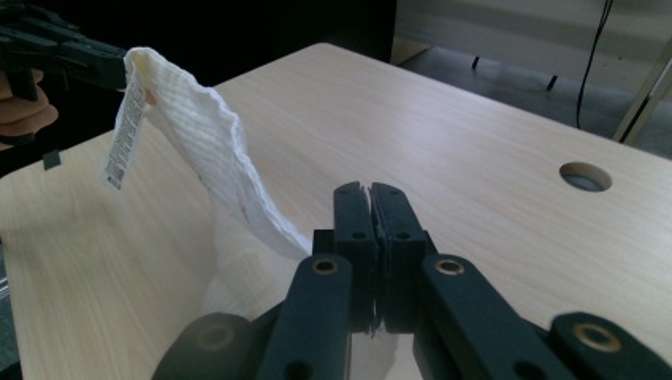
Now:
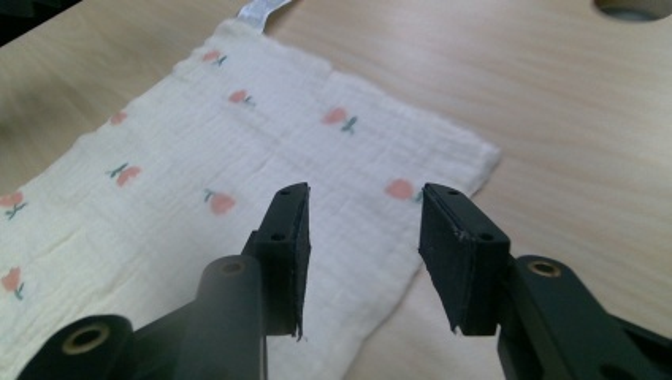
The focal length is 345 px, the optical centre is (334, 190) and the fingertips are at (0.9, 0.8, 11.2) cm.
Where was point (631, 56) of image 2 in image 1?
[582, 214]
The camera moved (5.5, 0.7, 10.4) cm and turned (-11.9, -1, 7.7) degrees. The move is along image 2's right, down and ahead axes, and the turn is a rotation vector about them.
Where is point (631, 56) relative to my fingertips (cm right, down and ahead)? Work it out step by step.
Match in image 1: (582, 214)
Lens distortion: small
Corrected for the turn = (582, 214) rotated by (11.9, 1, -7.7) degrees = (592, 107)
Shift in y = 107 - 56 = 51 px
Pixels from centre = 107 - 190 = -83 px
Depth = (focal length × move down - pixels from centre × move ahead) / shift = (345 × 0.7 - (-83) × 10.4) / 51 = (241.5 - (-863.2)) / 51 = 1104.7 / 51 = 21.7 cm
Right of the camera ≈ 18.9 cm
Down from the camera ≈ -8.5 cm
Offset = (right, down, depth) - fingertips = (18.9, -8.5, 21.7) - (0.9, 0.8, 11.2) = (18.0, -9.3, 10.5) cm
Is that point where the fingertips would close? no
